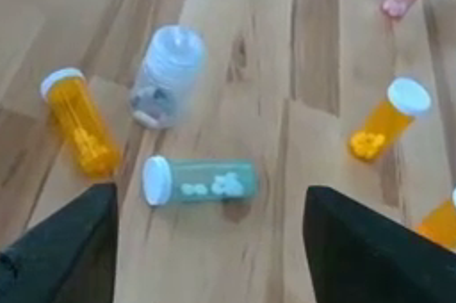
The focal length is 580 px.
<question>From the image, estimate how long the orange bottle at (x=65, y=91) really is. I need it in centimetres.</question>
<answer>Approx. 6.9 centimeters</answer>
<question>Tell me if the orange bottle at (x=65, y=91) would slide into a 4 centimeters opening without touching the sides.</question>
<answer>Yes</answer>
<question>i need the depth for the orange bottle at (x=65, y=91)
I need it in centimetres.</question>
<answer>Approx. 33.9 centimeters</answer>
